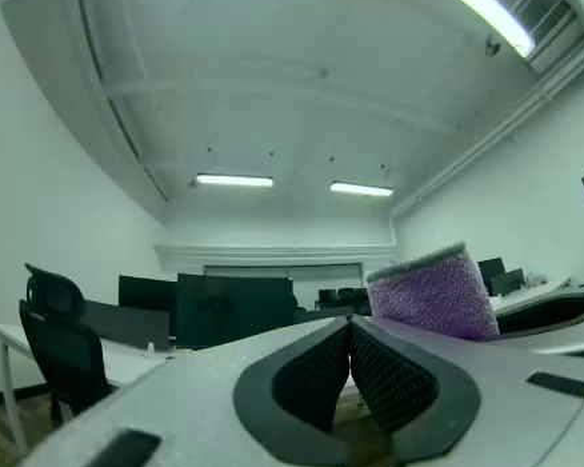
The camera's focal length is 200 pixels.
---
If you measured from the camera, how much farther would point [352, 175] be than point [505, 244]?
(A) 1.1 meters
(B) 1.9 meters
(B)
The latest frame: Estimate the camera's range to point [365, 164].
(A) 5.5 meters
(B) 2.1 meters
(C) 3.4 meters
(C)
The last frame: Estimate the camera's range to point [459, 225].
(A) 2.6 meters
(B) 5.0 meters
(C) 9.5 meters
(A)
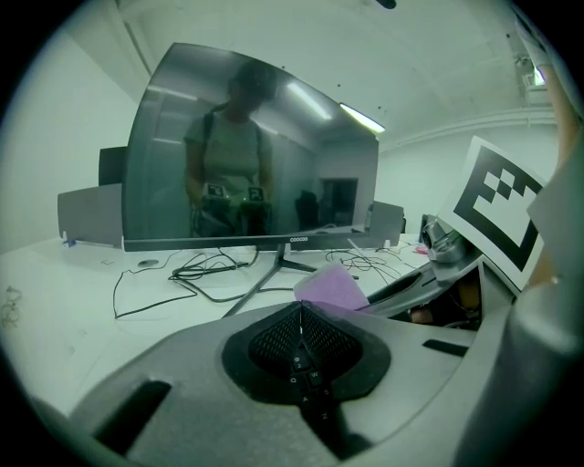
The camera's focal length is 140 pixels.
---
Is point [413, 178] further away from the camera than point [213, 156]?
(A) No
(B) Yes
(B)
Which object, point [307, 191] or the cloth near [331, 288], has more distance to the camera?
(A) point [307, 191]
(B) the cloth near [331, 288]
(A)
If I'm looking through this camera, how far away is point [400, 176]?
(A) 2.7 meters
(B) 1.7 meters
(A)
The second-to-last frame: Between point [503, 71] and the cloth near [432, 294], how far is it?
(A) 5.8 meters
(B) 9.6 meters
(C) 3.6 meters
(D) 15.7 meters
(C)
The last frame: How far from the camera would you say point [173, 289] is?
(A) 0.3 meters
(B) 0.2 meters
(B)
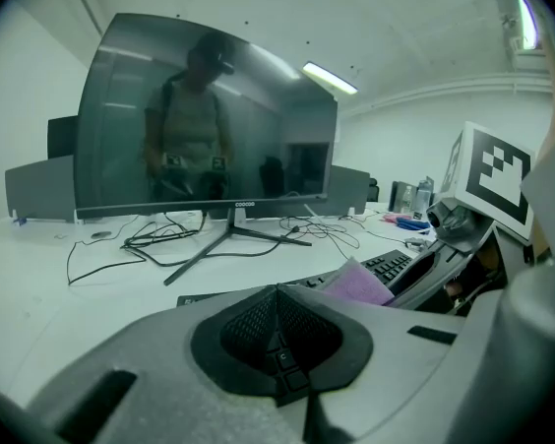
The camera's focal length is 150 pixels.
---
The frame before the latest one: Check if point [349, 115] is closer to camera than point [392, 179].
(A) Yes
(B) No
(A)
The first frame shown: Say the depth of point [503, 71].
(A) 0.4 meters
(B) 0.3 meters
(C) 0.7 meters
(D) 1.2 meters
(D)
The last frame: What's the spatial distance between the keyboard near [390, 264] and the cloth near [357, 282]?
0.2 meters
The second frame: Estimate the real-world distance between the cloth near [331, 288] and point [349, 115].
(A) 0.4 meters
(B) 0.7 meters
(A)
